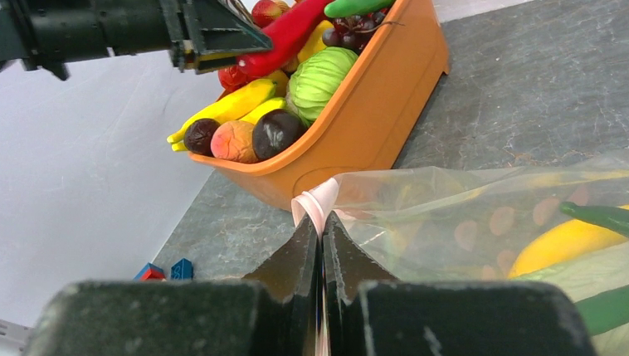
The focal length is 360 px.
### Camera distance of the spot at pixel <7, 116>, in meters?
0.629 m

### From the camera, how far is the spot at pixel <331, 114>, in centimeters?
35.9 cm

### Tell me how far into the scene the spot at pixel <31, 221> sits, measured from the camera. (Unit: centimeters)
66.3 cm

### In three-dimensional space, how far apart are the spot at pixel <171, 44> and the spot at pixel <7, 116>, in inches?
18.7 in

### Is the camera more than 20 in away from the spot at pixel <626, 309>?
No

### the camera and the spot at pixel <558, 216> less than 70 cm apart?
Yes

